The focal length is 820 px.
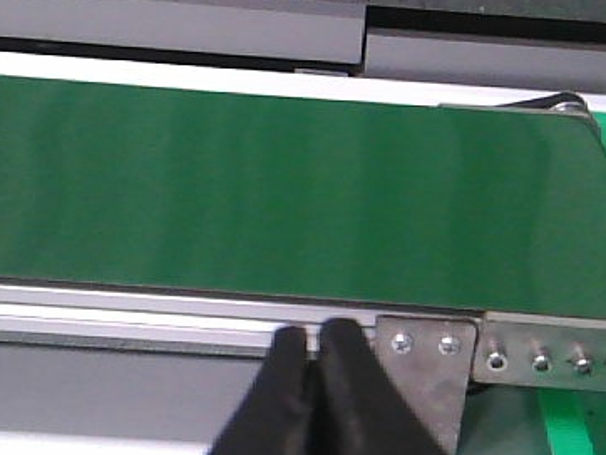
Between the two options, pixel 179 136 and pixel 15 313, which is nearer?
pixel 15 313

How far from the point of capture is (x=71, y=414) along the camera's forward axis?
32.4cm

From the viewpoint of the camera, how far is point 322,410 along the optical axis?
0.301 ft

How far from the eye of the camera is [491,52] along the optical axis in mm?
580

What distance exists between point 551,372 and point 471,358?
0.026 metres

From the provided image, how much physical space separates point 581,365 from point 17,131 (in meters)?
0.244

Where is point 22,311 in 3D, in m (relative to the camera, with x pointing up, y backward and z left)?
(-0.028, -0.281, 0.094)

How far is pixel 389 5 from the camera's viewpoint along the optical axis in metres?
0.544

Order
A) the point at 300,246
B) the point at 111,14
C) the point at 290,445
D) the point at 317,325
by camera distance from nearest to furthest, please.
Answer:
the point at 290,445
the point at 317,325
the point at 300,246
the point at 111,14

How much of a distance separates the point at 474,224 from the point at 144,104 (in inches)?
6.44

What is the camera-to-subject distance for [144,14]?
1.875ft

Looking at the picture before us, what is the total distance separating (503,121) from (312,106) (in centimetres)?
9.2

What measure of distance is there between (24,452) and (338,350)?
240mm

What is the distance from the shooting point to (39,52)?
59.3 centimetres

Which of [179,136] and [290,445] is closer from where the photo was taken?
[290,445]

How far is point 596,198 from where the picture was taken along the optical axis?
0.339 metres

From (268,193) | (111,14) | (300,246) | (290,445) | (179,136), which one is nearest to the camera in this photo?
(290,445)

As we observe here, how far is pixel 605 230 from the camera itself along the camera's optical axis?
32.1cm

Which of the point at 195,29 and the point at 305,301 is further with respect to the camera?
the point at 195,29

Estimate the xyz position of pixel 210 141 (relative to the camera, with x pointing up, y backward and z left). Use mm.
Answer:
(38, -358, 41)

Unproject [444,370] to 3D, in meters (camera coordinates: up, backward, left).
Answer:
(-0.048, -0.285, -0.048)

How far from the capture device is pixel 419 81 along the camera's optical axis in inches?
23.43

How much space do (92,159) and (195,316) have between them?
0.097 m
